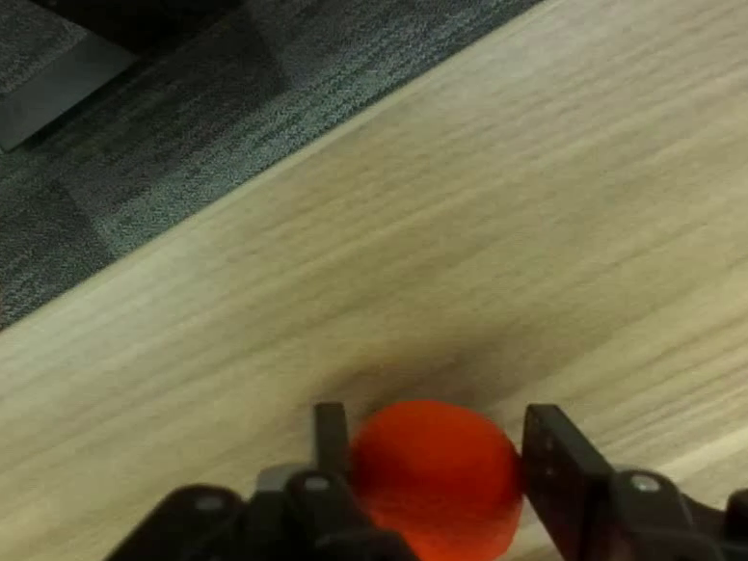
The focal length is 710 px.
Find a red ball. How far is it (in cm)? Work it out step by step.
Position in the image: (441, 481)
Edges: (372, 414), (510, 542)
Span in pixels = √((510 − 372)² + (542 − 414)²) = 188 px
True span ≈ 4.4 cm
Depth = focal length × true span / span in pixels = 710 × 4.4 / 188 = 16.6 cm
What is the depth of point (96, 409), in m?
0.193
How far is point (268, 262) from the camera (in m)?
0.181
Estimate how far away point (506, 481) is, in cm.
16.6
